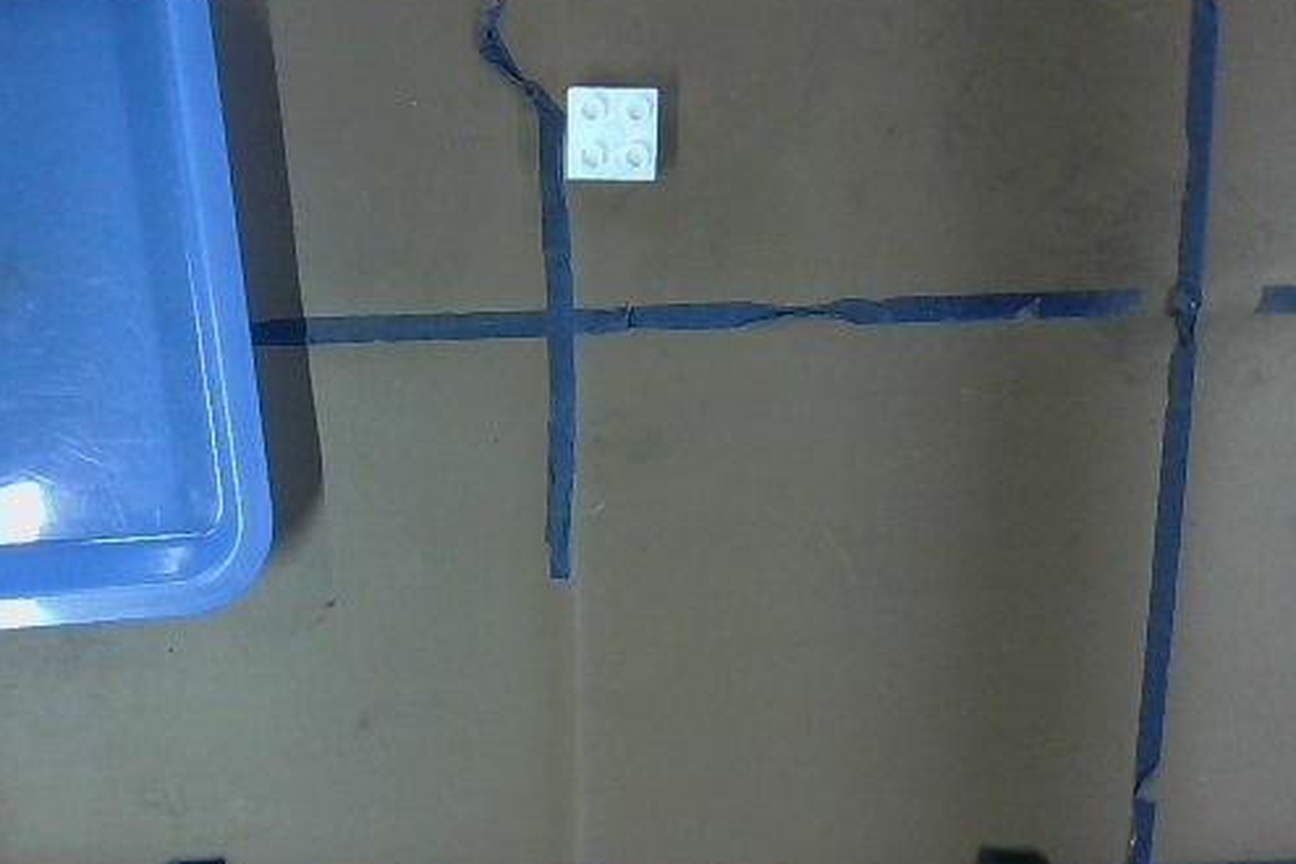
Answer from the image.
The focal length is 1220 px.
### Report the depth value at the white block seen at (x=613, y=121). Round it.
43 centimeters.

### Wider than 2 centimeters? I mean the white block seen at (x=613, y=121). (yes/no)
Yes.

